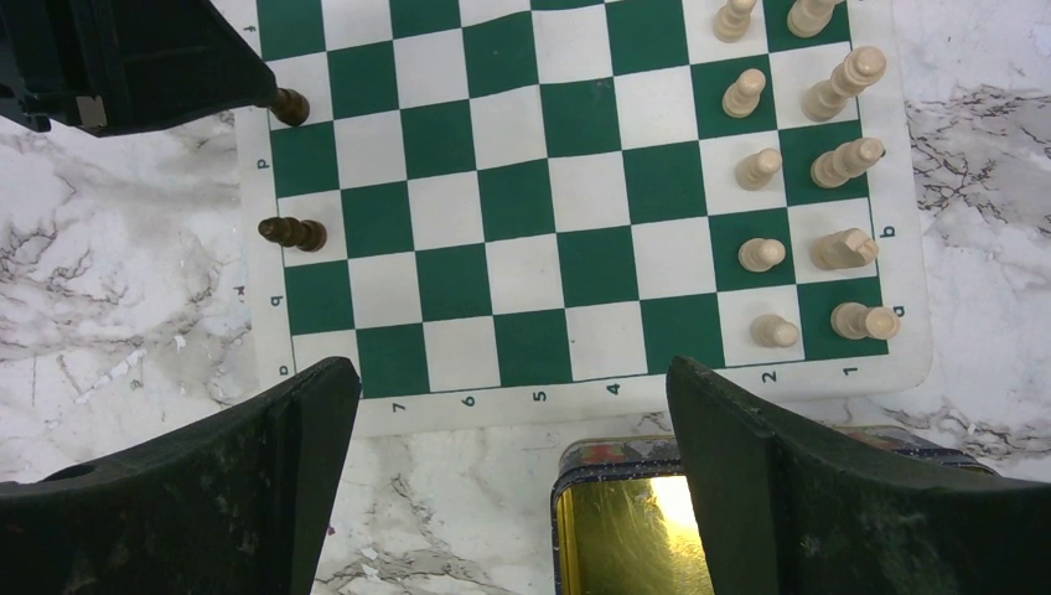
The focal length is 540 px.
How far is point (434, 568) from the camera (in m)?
0.281
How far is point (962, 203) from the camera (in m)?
0.247
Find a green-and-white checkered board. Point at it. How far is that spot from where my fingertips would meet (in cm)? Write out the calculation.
Where the fingertips would meet: pixel (509, 369), depth ≈ 14.9 cm
Green-and-white checkered board: pixel (516, 149), depth ≈ 27.2 cm
Ahead = object depth − fingertip depth = 27.2 − 14.9 = 12.3 cm
Right of the fingertips ≈ -0.1 cm
Down from the fingertips ≈ -9.5 cm
Distance = √(ahead² + right² + down²) = √(12.3² + (-0.1)² + (-9.5)²) = 15.5 cm
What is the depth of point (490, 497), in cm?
27.7
